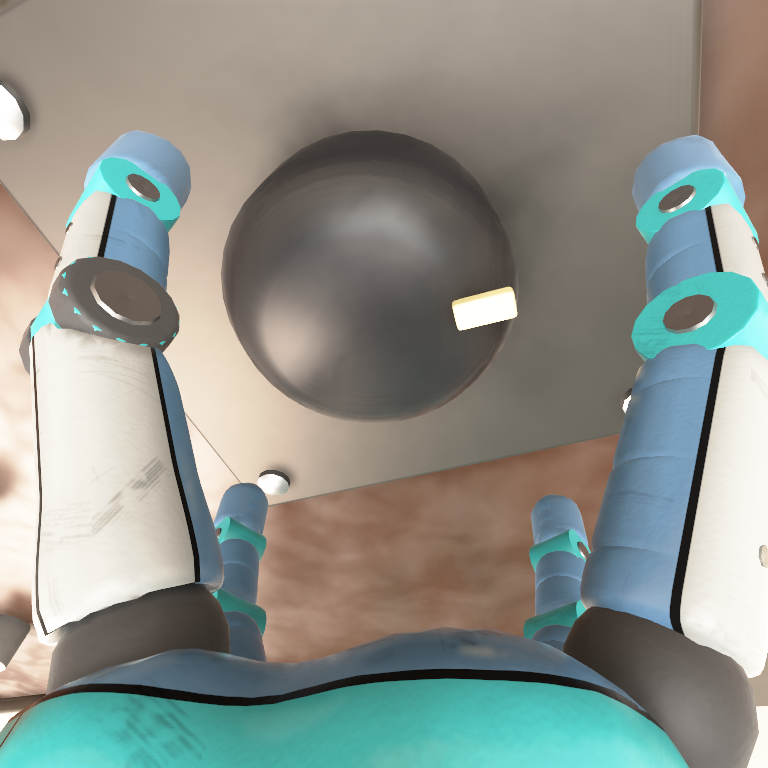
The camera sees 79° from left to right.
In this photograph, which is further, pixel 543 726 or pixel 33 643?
pixel 33 643

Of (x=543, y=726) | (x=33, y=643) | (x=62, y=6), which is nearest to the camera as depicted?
(x=543, y=726)

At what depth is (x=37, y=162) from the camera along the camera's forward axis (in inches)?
5.72

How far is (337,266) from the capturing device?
119 millimetres

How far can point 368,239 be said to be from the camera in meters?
0.114

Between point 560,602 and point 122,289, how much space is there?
0.115 meters

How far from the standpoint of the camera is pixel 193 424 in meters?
0.211

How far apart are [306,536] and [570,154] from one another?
0.230 m

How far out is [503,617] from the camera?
31.7 centimetres

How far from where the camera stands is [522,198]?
145 millimetres

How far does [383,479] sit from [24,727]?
7.65 inches

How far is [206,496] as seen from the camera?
25.4 centimetres

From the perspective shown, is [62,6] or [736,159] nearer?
[62,6]

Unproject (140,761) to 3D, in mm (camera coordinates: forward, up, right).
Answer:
(31, -25, -16)

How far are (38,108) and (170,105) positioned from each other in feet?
0.130

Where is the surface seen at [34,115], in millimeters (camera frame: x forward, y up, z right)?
(137, 80, -104)

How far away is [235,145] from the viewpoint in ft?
0.458

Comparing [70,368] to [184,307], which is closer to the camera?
[70,368]

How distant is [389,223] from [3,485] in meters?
0.272

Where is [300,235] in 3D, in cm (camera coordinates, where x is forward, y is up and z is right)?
(11.7, 3.8, -2.1)

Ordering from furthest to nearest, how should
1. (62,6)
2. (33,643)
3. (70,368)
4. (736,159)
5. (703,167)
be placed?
1. (33,643)
2. (736,159)
3. (62,6)
4. (703,167)
5. (70,368)

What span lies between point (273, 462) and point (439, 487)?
0.279 feet

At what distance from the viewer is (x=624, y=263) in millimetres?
156
